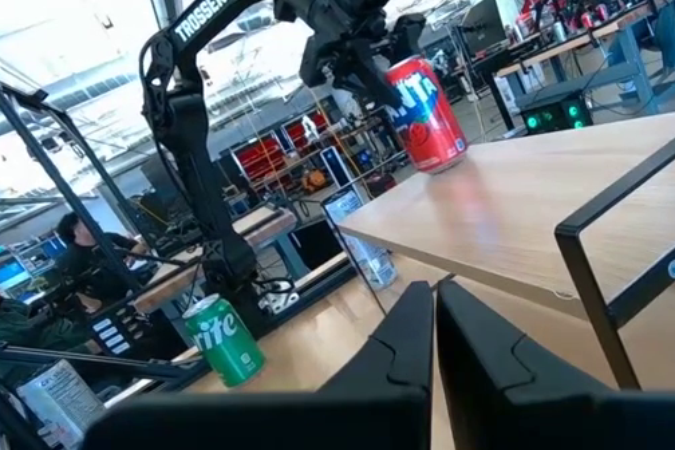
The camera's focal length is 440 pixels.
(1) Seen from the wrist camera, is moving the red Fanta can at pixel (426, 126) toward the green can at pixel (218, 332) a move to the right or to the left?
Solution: Left.
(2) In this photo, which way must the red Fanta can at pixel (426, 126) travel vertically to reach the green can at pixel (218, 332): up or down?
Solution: Down.
